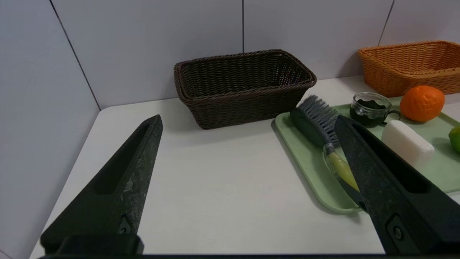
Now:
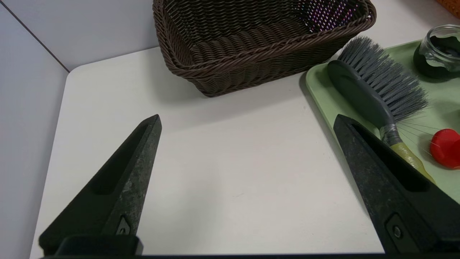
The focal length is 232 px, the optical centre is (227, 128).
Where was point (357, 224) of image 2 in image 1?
[307, 210]
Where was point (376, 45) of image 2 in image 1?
[321, 99]
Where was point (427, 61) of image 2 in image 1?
[356, 112]
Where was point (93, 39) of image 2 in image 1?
[126, 88]
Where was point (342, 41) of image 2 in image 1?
[297, 94]
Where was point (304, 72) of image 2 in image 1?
[274, 118]
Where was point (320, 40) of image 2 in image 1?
[280, 89]
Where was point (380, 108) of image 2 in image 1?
[322, 134]
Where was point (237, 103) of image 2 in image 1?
[224, 134]
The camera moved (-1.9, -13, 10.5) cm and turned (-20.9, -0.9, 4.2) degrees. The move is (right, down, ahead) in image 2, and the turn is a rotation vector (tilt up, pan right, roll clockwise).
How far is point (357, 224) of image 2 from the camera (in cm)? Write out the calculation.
Same point in image 1: (307, 210)
Lens distortion: small
Corrected for the turn = (307, 210) rotated by (20.9, 0.9, -4.2) degrees = (309, 117)
Disparity in y = 117 - 224 = -107 px
Pixels from centre = 117 - 128 = -11 px
Depth = (focal length * move down - pixels from centre * move ahead) / disparity = (232 * (-13) - (-11) * 10.5) / (-107) = (-3016 - (-115.5)) / (-107) = -2900.5 / (-107) = 27.1 cm
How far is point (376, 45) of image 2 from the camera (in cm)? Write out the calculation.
Same point in image 1: (321, 99)
Lens distortion: small
Corrected for the turn = (321, 99) rotated by (20.9, 0.9, -4.2) degrees = (332, -4)
Disparity in y = -4 - 45 = -49 px
Pixels from centre = -4 - 128 = -132 px
Depth = (focal length * move down - pixels from centre * move ahead) / disparity = (232 * (-13) - (-132) * 10.5) / (-49) = (-3016 - (-1386)) / (-49) = -1630 / (-49) = 33.3 cm
